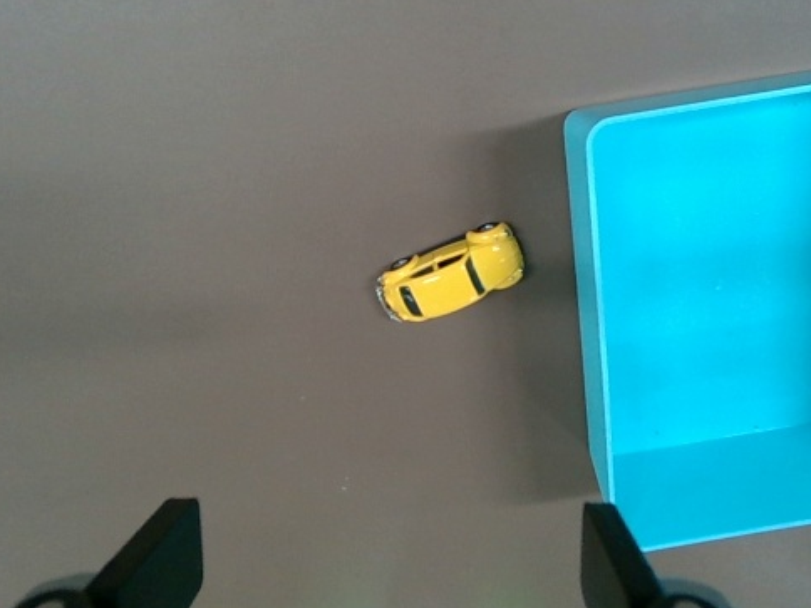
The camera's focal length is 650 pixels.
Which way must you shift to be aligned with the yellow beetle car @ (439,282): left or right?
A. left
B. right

B

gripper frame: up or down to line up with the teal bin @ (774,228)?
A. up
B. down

A

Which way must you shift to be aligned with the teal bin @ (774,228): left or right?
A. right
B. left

A

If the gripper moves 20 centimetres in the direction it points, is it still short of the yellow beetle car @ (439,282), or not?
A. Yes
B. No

A

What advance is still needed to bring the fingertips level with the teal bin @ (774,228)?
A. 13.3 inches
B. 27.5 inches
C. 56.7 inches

A

